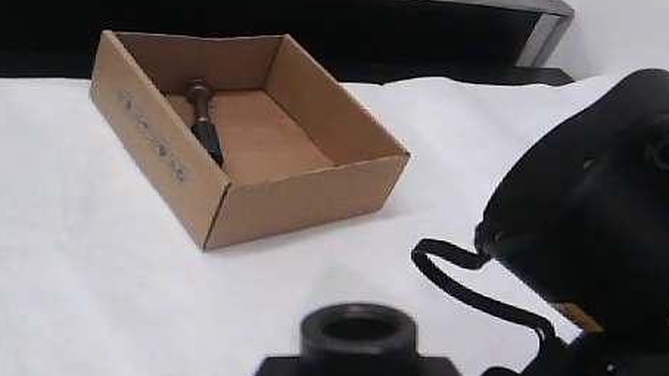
Find the depth of the cardboard box @ x=310, y=158. Measure in inches. Just the number. -> 20.4
Would a ruler show the cardboard box @ x=310, y=158 as wider than 3.4 inches? Reply YES or NO. -> YES
